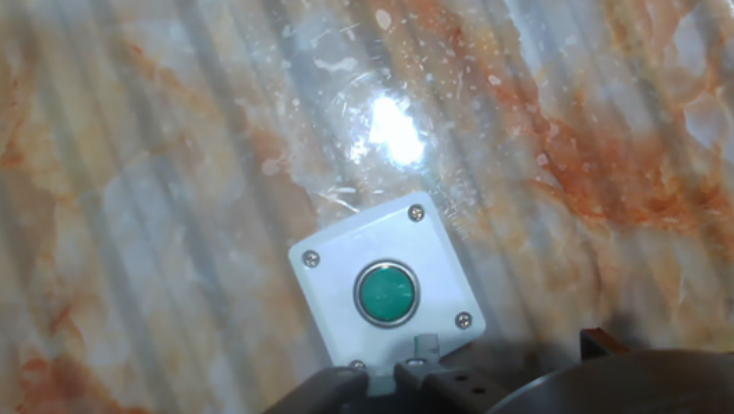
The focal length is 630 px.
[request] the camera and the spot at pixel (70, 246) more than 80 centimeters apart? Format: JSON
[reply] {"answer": false}
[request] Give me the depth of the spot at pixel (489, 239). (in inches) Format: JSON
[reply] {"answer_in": 13.9}
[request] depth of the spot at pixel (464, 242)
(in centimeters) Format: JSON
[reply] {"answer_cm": 35.4}
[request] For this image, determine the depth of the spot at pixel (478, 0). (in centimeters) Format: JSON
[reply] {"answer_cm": 35.8}
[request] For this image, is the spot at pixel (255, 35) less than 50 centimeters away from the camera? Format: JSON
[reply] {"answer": true}
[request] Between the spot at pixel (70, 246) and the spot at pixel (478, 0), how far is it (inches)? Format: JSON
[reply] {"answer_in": 10.6}
